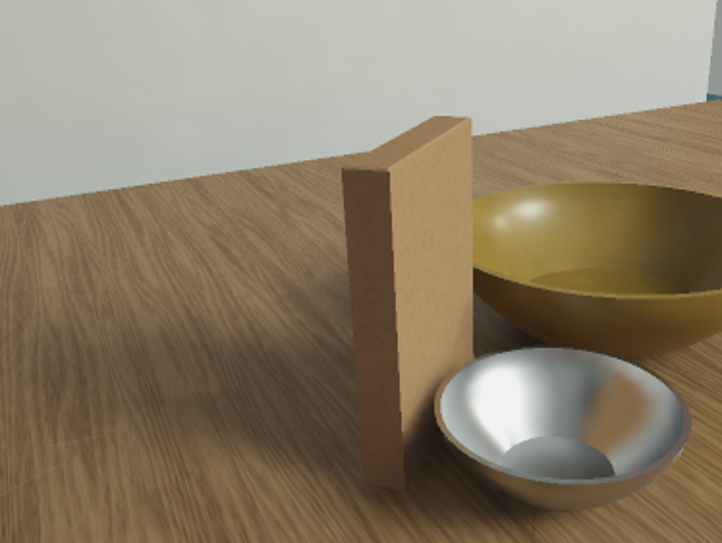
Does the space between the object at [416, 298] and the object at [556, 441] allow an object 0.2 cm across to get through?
yes

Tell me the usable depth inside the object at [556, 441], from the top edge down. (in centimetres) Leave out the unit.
2.7

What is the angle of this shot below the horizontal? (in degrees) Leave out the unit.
22

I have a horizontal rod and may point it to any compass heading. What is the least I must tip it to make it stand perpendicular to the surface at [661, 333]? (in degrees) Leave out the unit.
38

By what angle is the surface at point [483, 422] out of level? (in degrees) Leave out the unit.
47

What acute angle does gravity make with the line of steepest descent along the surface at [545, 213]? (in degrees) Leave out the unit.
33

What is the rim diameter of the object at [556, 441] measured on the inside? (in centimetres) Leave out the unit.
8.0

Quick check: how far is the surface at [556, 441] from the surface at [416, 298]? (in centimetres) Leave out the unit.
8.1

